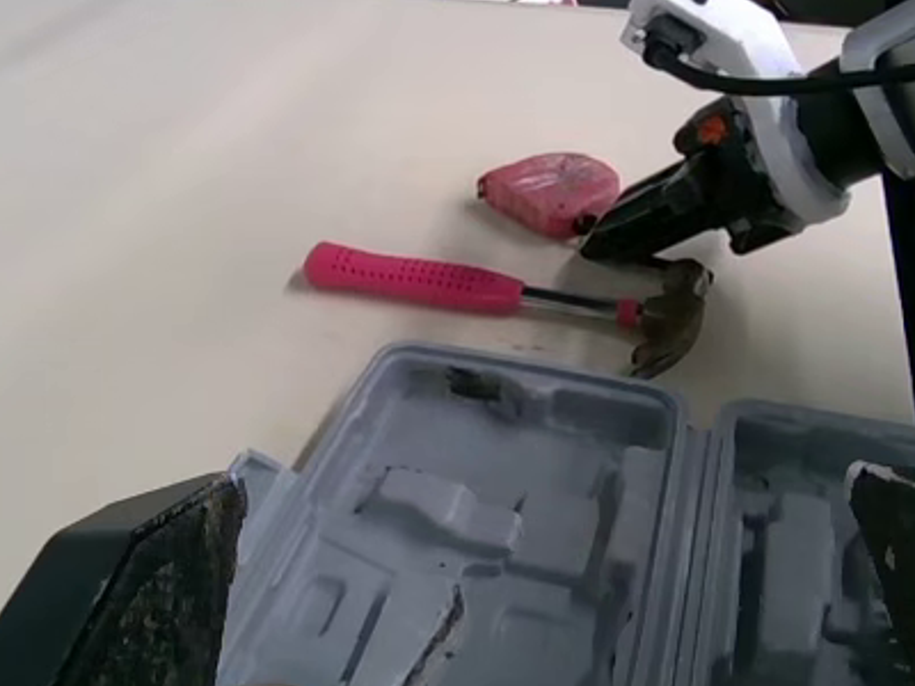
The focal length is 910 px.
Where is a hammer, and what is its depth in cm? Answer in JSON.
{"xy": [664, 318], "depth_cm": 36.9}
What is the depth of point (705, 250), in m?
0.426
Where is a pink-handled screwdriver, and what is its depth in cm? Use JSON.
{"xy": [447, 284], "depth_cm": 39.8}
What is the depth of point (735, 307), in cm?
39.1
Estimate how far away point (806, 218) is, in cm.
35.6
